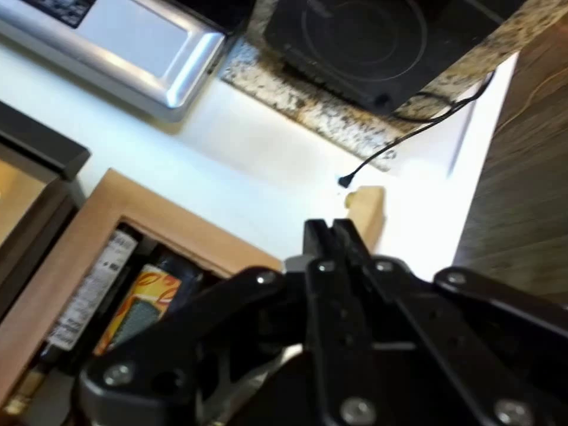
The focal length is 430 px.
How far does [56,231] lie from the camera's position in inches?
17.88

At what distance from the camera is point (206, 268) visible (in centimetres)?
52.4

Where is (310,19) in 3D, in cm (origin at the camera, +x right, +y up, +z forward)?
(4.3, 32.6, 73.9)

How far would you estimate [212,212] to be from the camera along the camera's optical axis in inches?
32.93

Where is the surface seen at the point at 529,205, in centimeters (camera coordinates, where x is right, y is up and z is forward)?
(142.9, 4.7, 265.8)

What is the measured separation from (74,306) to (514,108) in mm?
2130

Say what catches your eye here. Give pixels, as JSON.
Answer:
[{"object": "black cord", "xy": [387, 148]}]

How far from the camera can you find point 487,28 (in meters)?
0.638

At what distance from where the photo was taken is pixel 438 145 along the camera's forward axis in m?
1.045

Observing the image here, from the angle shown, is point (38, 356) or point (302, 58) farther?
point (302, 58)

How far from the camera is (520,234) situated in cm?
296.1

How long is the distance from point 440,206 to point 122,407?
3.275 feet

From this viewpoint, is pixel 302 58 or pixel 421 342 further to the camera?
pixel 302 58

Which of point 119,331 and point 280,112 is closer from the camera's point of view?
point 119,331

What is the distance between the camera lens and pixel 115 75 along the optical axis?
28.14 inches

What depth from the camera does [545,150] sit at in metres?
2.227

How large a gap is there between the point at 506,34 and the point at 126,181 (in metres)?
0.613

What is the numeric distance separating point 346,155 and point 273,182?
0.606 feet
